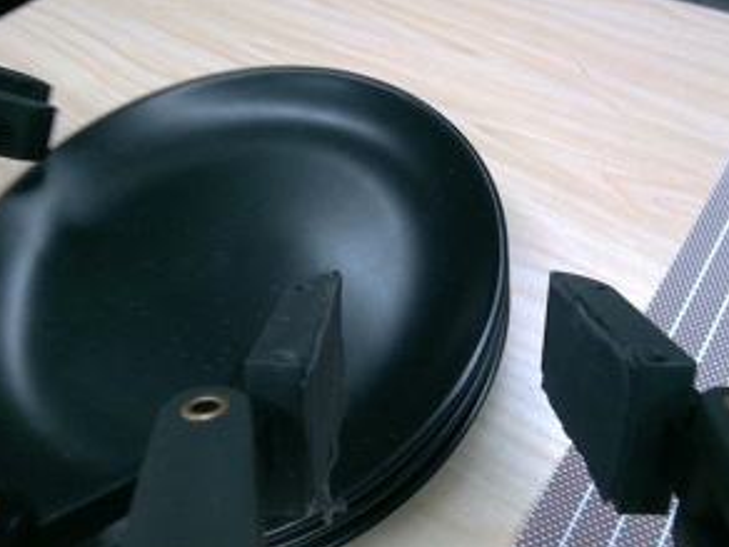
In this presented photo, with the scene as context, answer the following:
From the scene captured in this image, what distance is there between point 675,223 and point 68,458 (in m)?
0.263

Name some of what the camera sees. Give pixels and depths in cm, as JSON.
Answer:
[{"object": "black plates", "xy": [208, 226], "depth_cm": 25.5}]

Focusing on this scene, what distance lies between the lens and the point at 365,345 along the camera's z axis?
0.692 ft

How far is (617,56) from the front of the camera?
0.311m

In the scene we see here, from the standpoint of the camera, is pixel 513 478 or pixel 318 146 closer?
pixel 513 478

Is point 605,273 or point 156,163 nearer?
point 605,273

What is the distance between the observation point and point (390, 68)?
33.2cm

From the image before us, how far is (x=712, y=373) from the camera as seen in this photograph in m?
0.196

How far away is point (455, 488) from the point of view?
18.8cm

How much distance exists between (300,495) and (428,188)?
0.176 m

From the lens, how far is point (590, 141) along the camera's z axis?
0.275 m

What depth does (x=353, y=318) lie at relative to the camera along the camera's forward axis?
219 mm

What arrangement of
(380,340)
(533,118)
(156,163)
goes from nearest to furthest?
(380,340) → (156,163) → (533,118)

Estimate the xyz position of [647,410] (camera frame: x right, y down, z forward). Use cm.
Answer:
(3.8, 1.8, 7.0)

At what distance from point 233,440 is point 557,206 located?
0.225 m

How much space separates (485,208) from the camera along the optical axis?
211 millimetres

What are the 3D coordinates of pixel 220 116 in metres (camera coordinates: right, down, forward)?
(-0.070, -0.077, 0.271)

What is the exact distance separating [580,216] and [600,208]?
1.1 centimetres
